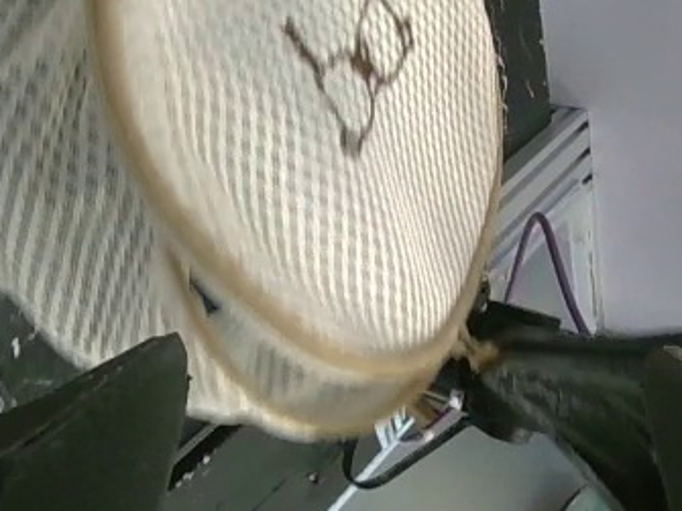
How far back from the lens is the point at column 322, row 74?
19.3 cm or so.

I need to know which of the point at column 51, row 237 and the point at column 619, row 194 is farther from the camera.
The point at column 619, row 194, by depth.

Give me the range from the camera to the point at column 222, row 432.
Depth: 49.9 cm.

